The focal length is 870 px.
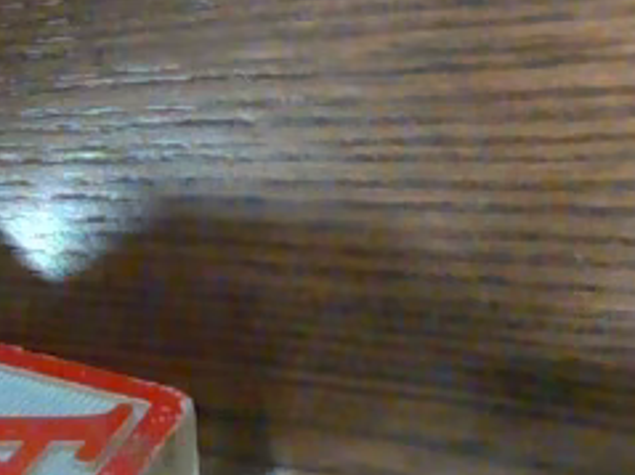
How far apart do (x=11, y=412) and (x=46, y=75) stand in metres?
0.04

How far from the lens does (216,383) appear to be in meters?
0.09

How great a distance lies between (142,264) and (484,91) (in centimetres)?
3.9

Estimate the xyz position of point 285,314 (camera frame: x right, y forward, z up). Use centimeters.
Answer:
(-0.3, 8.6, -0.8)

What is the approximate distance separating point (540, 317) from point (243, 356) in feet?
0.10

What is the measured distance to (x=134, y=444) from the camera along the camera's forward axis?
8.6cm

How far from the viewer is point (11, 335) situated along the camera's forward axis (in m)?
0.10

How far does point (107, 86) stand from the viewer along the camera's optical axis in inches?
3.19

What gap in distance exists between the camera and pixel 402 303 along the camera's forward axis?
82mm

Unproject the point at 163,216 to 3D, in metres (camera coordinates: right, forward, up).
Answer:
(-0.016, 0.086, 0.002)

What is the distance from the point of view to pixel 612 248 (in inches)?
2.88

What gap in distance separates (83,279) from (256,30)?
0.117 ft

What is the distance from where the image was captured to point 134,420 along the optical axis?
0.09m

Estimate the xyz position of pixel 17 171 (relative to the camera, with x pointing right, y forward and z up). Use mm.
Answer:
(-32, 89, 7)

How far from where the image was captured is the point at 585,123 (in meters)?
0.07

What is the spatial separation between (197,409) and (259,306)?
17mm

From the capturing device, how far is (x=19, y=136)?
0.285 feet
